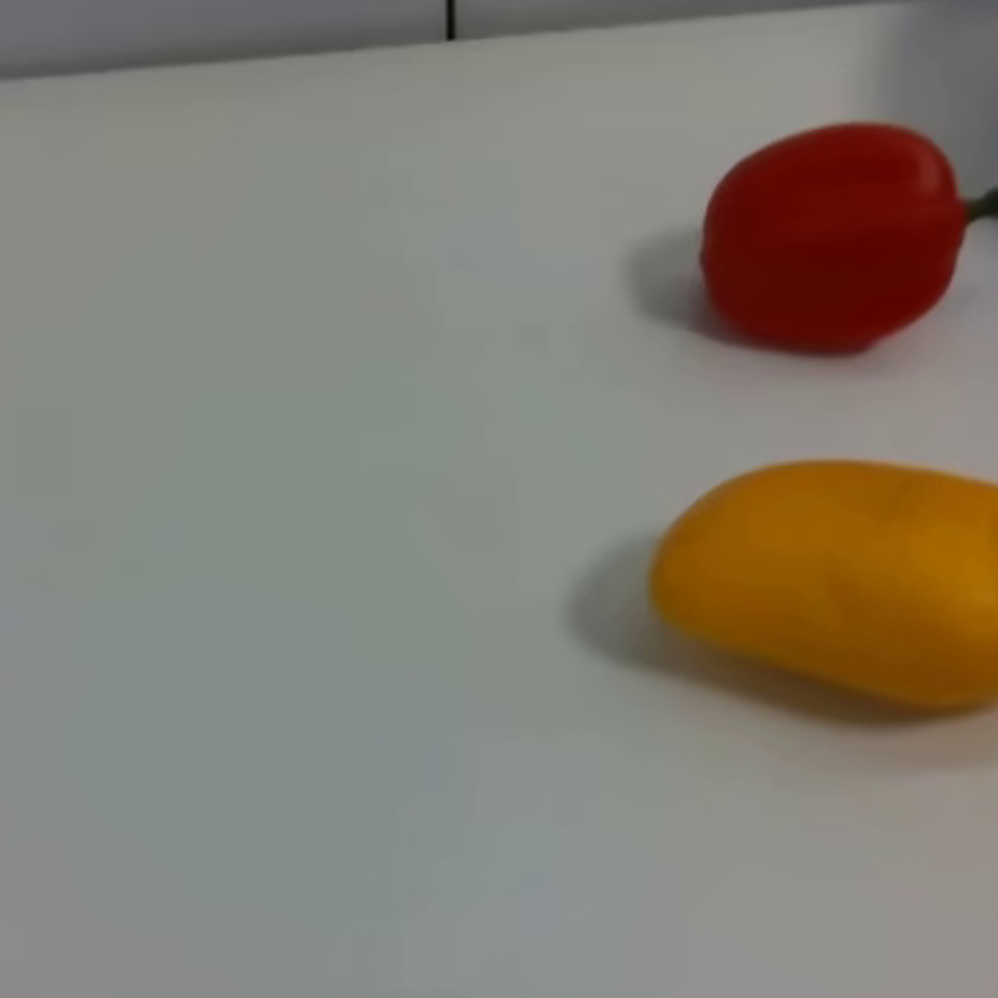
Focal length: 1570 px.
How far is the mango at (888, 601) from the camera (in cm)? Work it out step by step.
Real size ≈ 6.1 cm
Endpoints: (864, 690), (926, 469)
Apparent size = √((926 - 864)² + (690 - 469)²) = 230 px
Depth = focal length × real size / apparent size = 1570 × 6.1 / 230 = 41.6 cm
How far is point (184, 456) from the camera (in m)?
0.51
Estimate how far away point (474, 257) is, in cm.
57.1
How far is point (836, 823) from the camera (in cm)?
40.8
